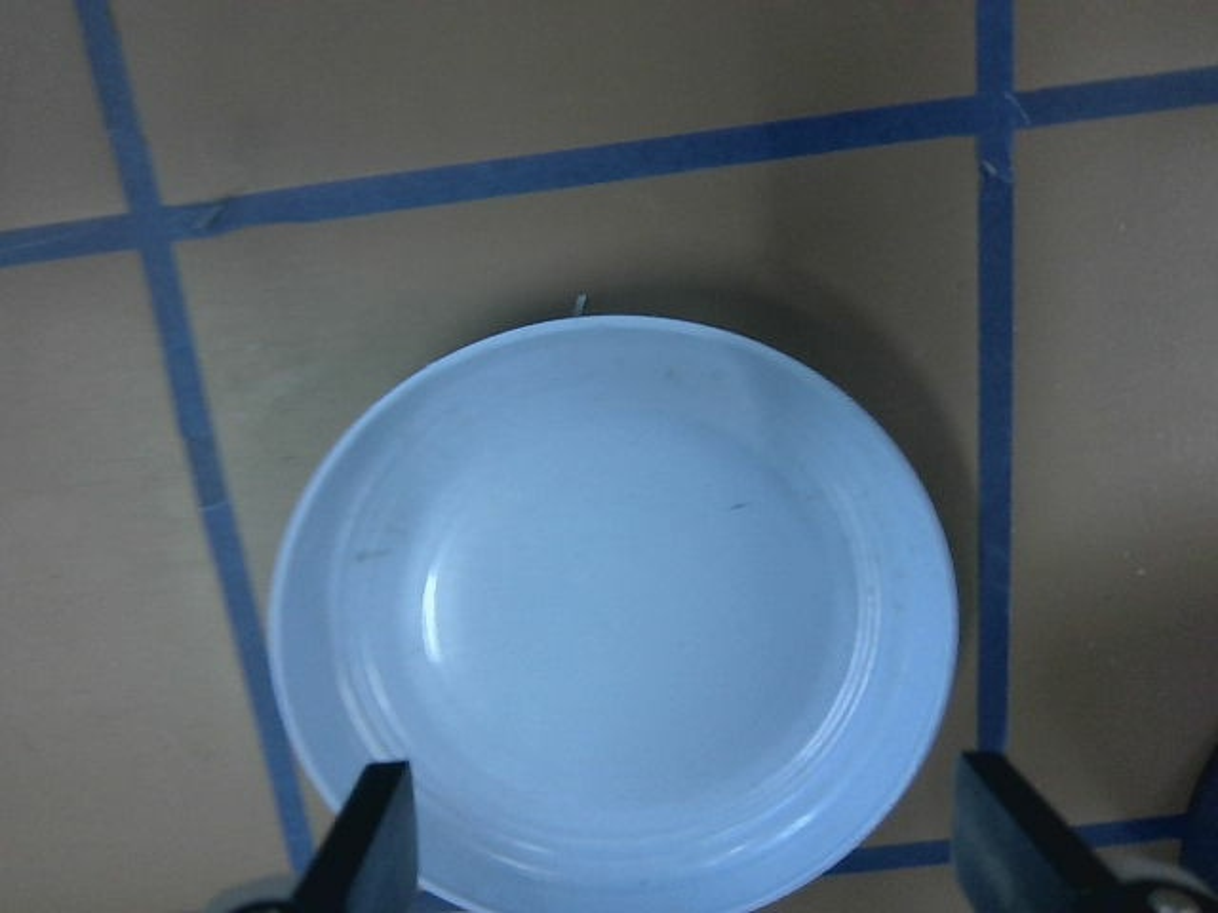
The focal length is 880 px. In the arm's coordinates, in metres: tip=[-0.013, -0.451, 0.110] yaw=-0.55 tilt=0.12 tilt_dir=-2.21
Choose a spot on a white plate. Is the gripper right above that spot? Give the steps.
White plate: at (615, 575)
Spot straight below the gripper: (658, 564)
Offset right in the image ~ -0.013 m
Offset up in the image ~ -0.003 m
Image right, in the arm's axes = (cos(yaw), sin(yaw)) = (cos(-0.55), sin(-0.55)) = (0.853, -0.523)
Image up, in the arm's axes = (-sin(yaw), cos(yaw)) = (0.523, 0.853)
Move = offset right * image right + offset up * image up = -0.013 * (0.853, -0.523) + (-0.003) * (0.523, 0.853) = (-0.013, 0.004) m
New position = tip + move = (-0.013, -0.451) + (-0.013, 0.004) = (-0.026, -0.447) m
Distance to move = sqrt((-0.013)**2 + 0.004**2) = 0.014 m
Lined up (within 0.02 m)? 0.014 < 0.02, so yes
